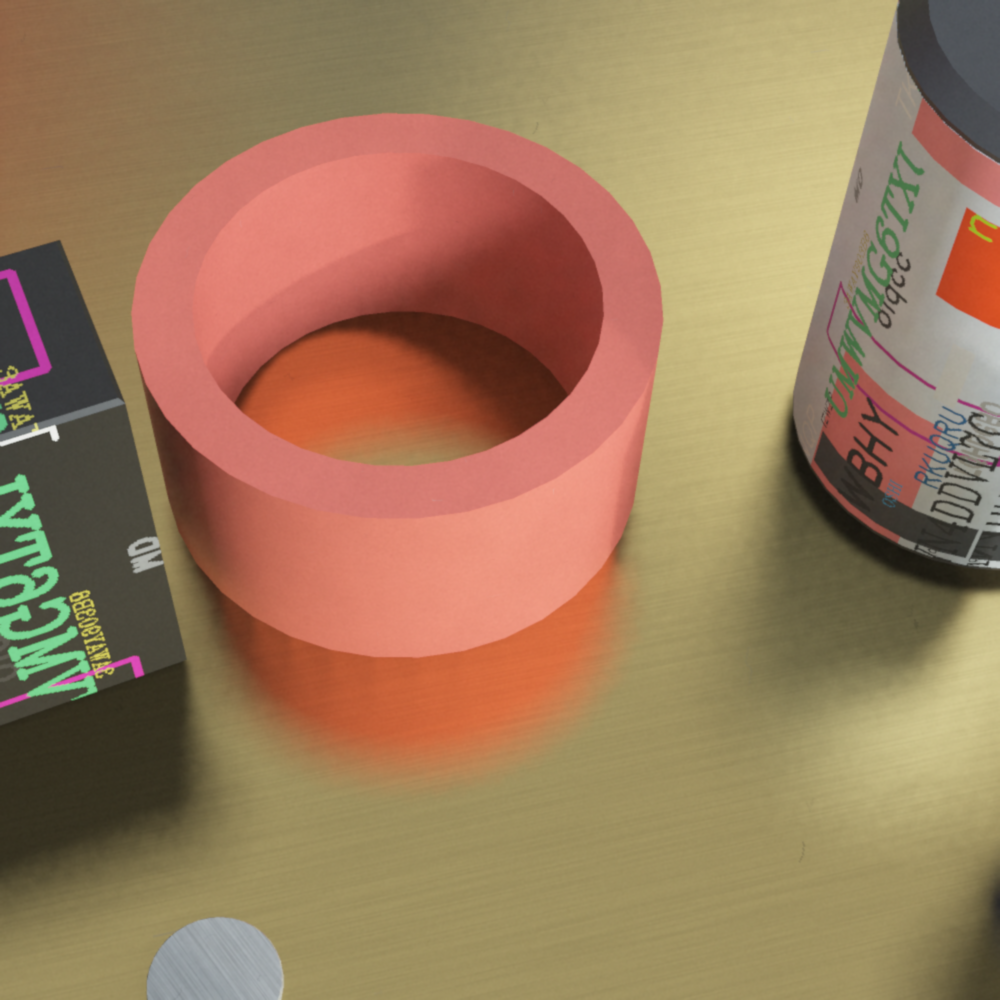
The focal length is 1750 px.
Relative to the camera, is pixel 489,498 farther off than pixel 122,343? Yes or no?
Answer:
no
How far is pixel 165,283 from me, looking through this camera? [centimeters] No need to be exact. Number only.
Answer:
33
Out of pixel 762,850 and pixel 13,144, which is closer in?
Answer:
pixel 762,850
What's the camera's distance to pixel 109,463? [centimeters] No need to be exact. Number only.
Answer:
28
Pixel 13,144 and pixel 109,463: distance? [centimeters] No need to be exact. Number only.
Answer:
16
distance camera pixel 571,233
[centimeters] No need to be exact. Number only.
Answer:
34
Measure how far pixel 762,850 and pixel 489,498 are from each other. [centimeters] No need to be exact. Number only.
Answer:
8
